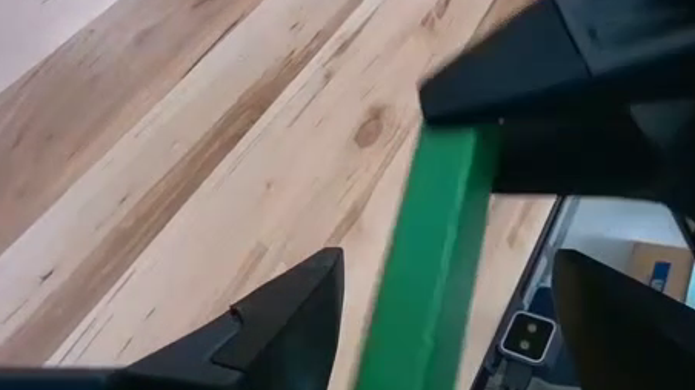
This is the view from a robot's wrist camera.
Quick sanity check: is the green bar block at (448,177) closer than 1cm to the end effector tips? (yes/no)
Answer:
No.
